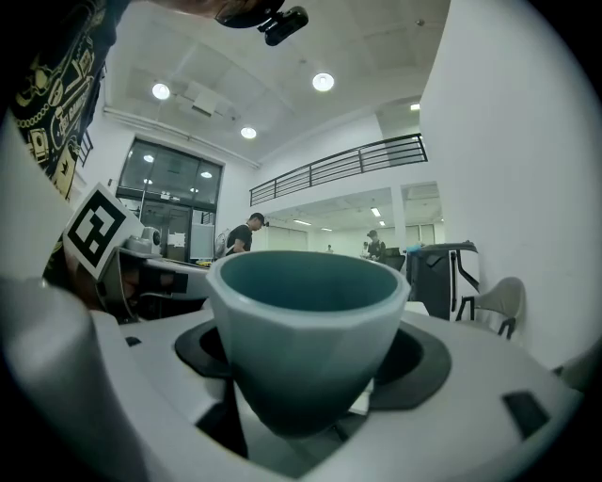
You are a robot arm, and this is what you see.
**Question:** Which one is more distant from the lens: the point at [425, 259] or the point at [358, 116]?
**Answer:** The point at [358, 116].

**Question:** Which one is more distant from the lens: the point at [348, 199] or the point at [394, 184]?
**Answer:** The point at [348, 199].

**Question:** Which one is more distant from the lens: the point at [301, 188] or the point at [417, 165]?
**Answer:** The point at [301, 188].

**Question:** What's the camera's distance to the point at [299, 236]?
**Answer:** 7.88 m.

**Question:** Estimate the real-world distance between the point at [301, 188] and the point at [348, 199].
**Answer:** 1.46 m.

